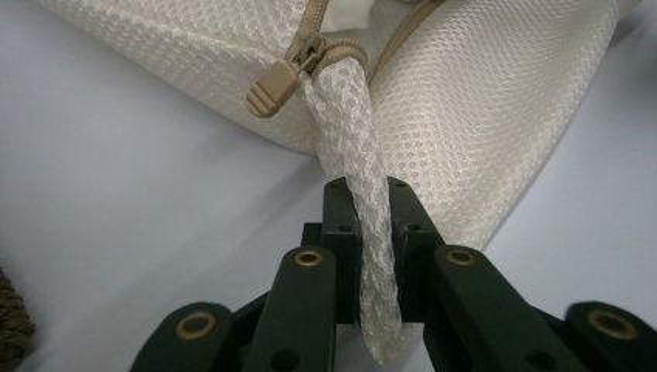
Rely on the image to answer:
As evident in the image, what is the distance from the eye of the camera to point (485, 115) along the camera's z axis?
140 mm

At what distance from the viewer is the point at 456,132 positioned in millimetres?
129

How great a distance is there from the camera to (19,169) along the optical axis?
0.401ft

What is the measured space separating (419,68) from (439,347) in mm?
114

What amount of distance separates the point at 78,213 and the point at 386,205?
0.345 ft

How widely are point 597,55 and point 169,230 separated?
8.05 inches

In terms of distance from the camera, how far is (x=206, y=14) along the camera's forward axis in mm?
112

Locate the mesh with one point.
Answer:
[371, 233]

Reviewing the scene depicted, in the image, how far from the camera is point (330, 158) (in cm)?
9.4

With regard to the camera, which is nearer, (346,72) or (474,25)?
(346,72)

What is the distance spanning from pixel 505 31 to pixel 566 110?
57mm

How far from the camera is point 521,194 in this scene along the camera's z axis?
0.126 metres

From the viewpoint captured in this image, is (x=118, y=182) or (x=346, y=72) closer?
(x=346, y=72)

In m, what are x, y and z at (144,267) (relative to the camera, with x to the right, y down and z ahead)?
(-0.058, 0.026, 0.106)

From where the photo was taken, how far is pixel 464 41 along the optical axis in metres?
0.159

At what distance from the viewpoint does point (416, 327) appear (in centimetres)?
8.6

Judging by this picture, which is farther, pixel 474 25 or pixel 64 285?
pixel 474 25

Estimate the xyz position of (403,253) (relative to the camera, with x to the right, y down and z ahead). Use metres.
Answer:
(0.017, 0.015, 0.074)
